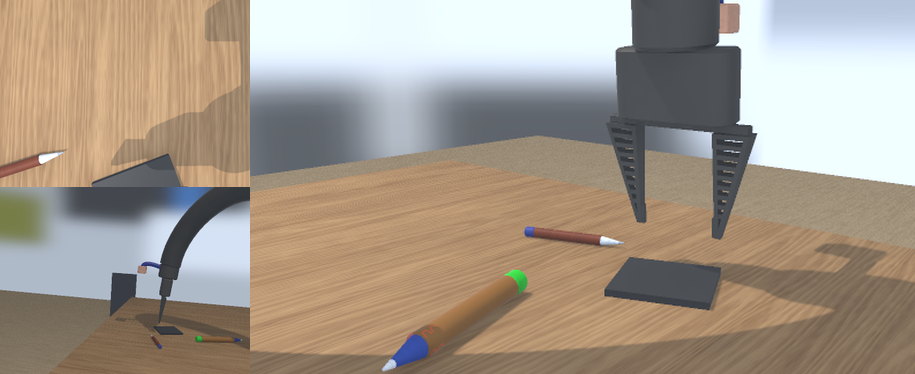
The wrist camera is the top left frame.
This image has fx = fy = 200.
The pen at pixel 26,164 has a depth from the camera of 16.9 centimeters.
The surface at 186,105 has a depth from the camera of 18.2 centimeters.
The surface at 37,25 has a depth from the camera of 18.4 centimeters.
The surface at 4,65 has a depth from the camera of 18.3 centimeters.
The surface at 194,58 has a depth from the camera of 18.4 centimeters.
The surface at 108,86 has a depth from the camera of 18.2 centimeters.
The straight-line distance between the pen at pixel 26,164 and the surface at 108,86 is 9.8 centimeters.
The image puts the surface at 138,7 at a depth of 18.6 centimeters.
